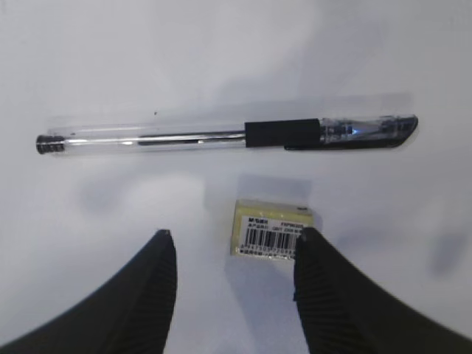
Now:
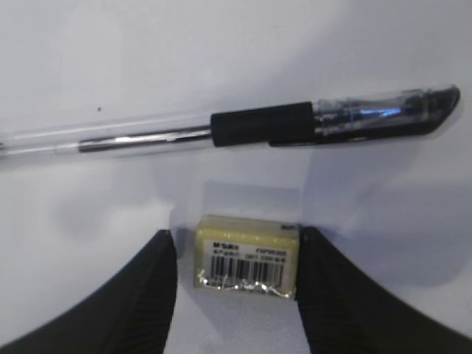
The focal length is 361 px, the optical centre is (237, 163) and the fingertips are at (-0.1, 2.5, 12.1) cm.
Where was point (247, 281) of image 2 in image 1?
[273, 248]
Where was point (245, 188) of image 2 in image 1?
[268, 179]
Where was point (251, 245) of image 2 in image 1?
[277, 220]
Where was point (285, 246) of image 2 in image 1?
[302, 221]
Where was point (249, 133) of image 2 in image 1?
[275, 137]
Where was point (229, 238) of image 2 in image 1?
[261, 215]
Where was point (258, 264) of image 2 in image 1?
[282, 234]
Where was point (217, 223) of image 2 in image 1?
[249, 204]
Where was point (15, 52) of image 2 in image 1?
[93, 61]
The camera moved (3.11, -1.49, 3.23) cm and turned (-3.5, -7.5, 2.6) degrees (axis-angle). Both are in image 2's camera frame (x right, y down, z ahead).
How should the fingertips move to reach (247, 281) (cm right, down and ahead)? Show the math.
Same point in image 1: (273, 248)
Lens distortion: small
Corrected for the turn = (273, 248) rotated by (3.5, 7.5, -2.6) degrees = (324, 224)
Shift in x = 324 - 247 = 77 px
Pixels from centre = 324 - 237 = 87 px
Depth = (focal length × move right - pixels from centre × move ahead) / shift = (361 × 3.11 - 87 × 3.23) / 77 = (1122.71 - 281.01) / 77 = 841.7 / 77 = 10.9 cm
Right of the camera = (x - centre x) × depth / focal length = (247 - 237) × 10.9 / 361 = 0.3 cm
Down from the camera = (y - centre y) × depth / focal length = (281 - 163) × 10.9 / 361 = 3.6 cm
From the fingertips = (right, down, depth) - fingertips = (0.3, 3.6, 10.9) - (-0.1, 2.5, 12.1) = (0.4, 1.1, -1.2) cm
Would the fingertips close on that exact spot? yes
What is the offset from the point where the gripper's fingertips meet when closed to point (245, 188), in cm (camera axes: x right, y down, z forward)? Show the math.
Same point in image 1: (268, 179)
Lens distortion: small
Corrected for the turn = (268, 179) rotated by (3.5, 7.5, -2.6) degrees = (317, 154)
Shift in x = 317 - 245 = 72 px
Pixels from centre = 317 - 237 = 80 px
Depth = (focal length × move right - pixels from centre × move ahead) / shift = (361 × 3.11 - 80 × 3.23) / 72 = (1122.71 - 258.4) / 72 = 864.31 / 72 = 12.0 cm
Right of the camera = (x - centre x) × depth / focal length = (245 - 237) × 12.0 / 361 = 0.3 cm
Down from the camera = (y - centre y) × depth / focal length = (188 - 163) × 12.0 / 361 = 0.8 cm
From the fingertips = (right, down, depth) - fingertips = (0.3, 0.8, 12.0) - (-0.1, 2.5, 12.1) = (0.4, -1.7, -0.1) cm
Would the fingertips close on that exact spot? maybe
